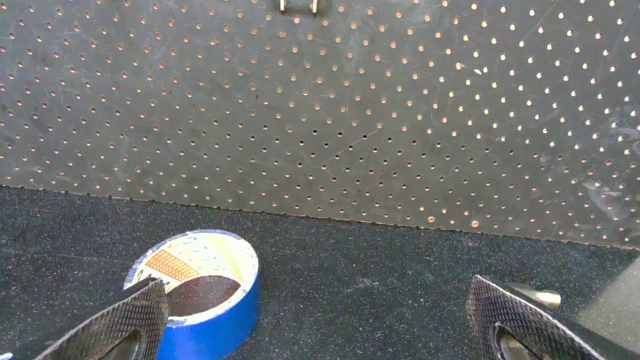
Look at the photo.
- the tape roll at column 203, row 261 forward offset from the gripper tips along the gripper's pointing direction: 14.0 centimetres
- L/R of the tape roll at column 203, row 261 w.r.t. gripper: Left
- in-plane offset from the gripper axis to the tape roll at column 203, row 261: Left 10.2 centimetres, then down 11.9 centimetres
